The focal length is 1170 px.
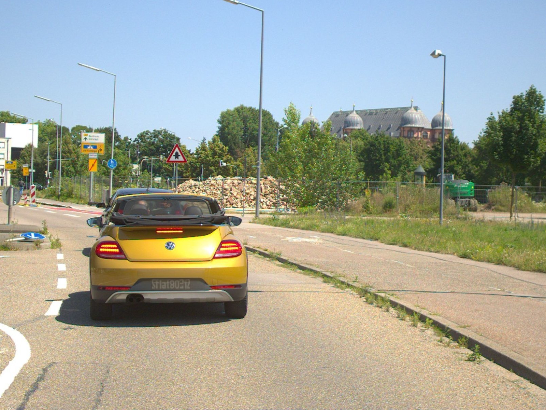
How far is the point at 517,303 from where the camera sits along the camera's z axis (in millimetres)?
15330

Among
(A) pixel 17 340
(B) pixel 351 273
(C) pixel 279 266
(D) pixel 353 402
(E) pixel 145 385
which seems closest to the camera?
(D) pixel 353 402

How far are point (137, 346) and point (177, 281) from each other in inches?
33.2

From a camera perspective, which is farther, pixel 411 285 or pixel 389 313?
pixel 411 285

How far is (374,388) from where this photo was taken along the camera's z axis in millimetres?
9055

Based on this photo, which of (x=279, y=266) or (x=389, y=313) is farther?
(x=279, y=266)

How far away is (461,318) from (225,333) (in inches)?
111

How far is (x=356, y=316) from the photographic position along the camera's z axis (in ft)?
46.3

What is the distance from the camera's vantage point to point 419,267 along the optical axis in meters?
21.9

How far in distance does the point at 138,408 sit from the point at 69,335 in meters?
4.07

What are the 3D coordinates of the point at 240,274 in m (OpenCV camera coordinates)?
(-0.35, 0.72, 12.36)

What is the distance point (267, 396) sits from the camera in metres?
8.69

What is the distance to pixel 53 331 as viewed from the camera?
12502 mm

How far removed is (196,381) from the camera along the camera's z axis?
9.41 metres

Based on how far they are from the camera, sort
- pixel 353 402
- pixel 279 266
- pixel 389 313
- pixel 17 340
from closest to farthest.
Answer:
pixel 353 402
pixel 17 340
pixel 389 313
pixel 279 266

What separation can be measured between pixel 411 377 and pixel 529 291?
26.1 feet

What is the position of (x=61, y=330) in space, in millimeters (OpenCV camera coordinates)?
(-2303, 1350, 12697)

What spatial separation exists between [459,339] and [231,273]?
2.45m

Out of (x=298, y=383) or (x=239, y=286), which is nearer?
(x=298, y=383)

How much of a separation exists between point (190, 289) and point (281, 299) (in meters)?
3.98

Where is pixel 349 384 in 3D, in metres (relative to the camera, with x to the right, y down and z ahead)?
(0.60, 1.41, 9.21)

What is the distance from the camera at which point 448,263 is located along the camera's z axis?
75.9 ft

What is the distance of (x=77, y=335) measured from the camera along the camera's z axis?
12.2 meters
